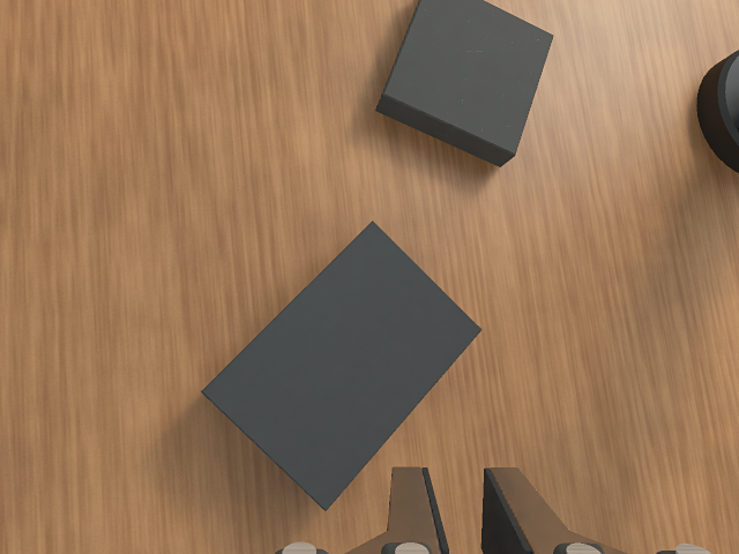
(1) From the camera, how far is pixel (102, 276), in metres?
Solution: 0.267 metres
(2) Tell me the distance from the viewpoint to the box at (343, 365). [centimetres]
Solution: 25.5 centimetres
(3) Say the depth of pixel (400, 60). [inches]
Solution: 11.7 inches
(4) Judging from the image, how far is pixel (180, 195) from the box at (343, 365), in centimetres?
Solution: 12.5 centimetres
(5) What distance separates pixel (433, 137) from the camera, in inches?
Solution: 12.5 inches
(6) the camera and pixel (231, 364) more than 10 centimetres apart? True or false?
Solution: True
